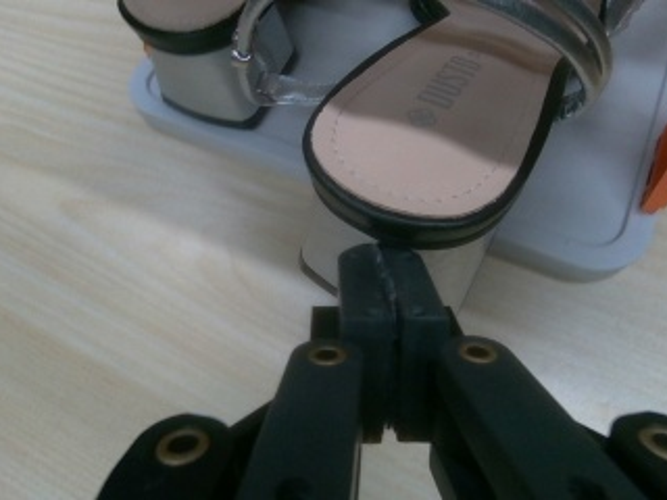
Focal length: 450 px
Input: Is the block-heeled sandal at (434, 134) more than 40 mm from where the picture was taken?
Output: yes
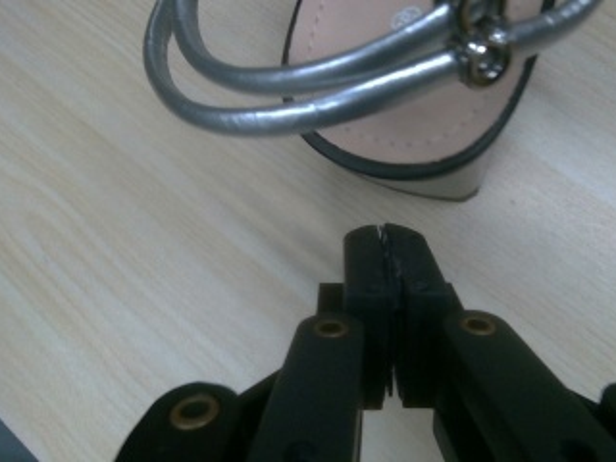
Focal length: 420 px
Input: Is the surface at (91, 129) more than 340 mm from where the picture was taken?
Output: no
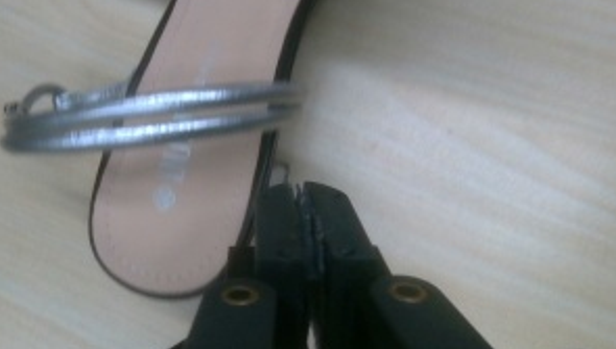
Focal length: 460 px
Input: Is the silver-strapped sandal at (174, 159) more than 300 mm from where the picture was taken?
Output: no
